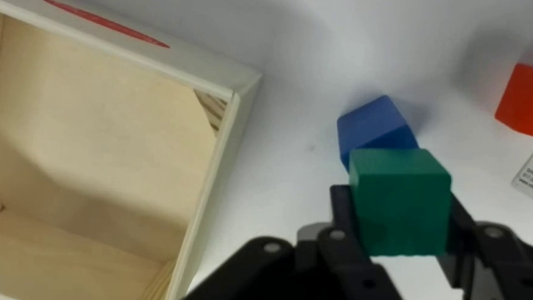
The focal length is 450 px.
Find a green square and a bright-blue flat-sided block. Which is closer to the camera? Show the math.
Green square: pixel (400, 181), depth ≈ 14.0 cm
Bright-blue flat-sided block: pixel (373, 127), depth ≈ 19.0 cm
Comparison: 14.0 < 19.0
Closer: green square
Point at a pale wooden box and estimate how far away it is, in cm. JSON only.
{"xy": [83, 112], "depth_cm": 23.8}
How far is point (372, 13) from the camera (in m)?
0.215
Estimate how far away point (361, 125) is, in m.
0.200
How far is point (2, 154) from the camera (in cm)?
24.9
